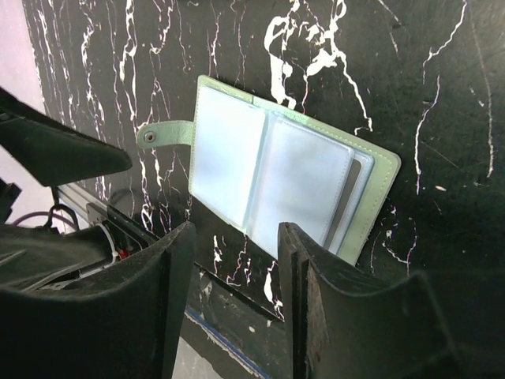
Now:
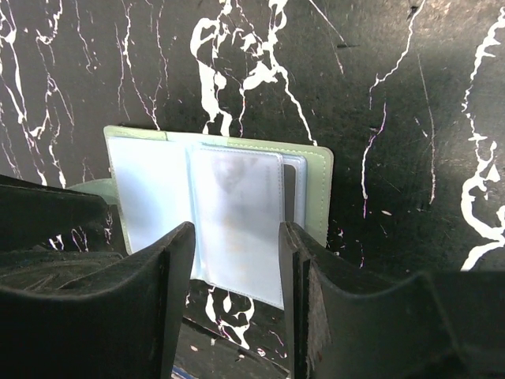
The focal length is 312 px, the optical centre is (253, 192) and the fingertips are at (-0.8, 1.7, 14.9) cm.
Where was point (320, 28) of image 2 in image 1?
[376, 12]
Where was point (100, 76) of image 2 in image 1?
[192, 76]
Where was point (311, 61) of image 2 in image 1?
[367, 43]
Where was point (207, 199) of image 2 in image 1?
[273, 169]
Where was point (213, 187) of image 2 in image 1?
[281, 160]
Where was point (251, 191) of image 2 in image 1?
[314, 173]
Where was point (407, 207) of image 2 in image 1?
[463, 181]
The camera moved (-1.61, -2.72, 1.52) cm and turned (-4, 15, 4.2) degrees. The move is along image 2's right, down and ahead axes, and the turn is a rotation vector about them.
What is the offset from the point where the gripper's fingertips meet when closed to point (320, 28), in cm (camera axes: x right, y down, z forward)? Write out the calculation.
Match in image 1: (376, 12)
Lens distortion: small
With the camera's turn undone = (376, 12) rotated by (4, -15, -4.2) degrees = (278, -12)
Parallax in x = 278 - 320 = -42 px
Pixels from centre = 278 - 253 = 25 px
Depth = (focal length · move right - pixels from centre · move ahead) / parallax = (312 · (-1.61) - 25 · 1.52) / (-42) = (-502.32 - 38) / (-42) = -540.32 / (-42) = 12.9 cm
Right of the camera = (x - centre x) · depth / focal length = (320 - 253) · 12.9 / 312 = 2.8 cm
Down from the camera = (y - centre y) · depth / focal length = (28 - 192) · 12.9 / 312 = -6.8 cm
From the fingertips = (right, down, depth) - fingertips = (2.8, -6.8, 12.9) - (-0.8, 1.7, 14.9) = (3.6, -8.5, -2.0) cm
Between the fingers? no
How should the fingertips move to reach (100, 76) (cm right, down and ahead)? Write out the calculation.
Match in image 1: (192, 76)
Lens distortion: small
With the camera's turn undone = (192, 76) rotated by (4, -15, -4.2) degrees = (86, 46)
Parallax in y = 46 - 76 = -30 px
Pixels from centre = 46 - 192 = -146 px
Depth = (focal length · move down - pixels from centre · move ahead) / parallax = (312 · (-2.72) - (-146) · 1.52) / (-30) = (-848.64 - (-221.92)) / (-30) = -626.72 / (-30) = 20.9 cm
Right of the camera ≈ -10.4 cm
Down from the camera ≈ -7.8 cm
From the fingertips = (right, down, depth) - fingertips = (-10.4, -7.8, 20.9) - (-0.8, 1.7, 14.9) = (-9.6, -9.5, 6.0) cm
Between the fingers? no
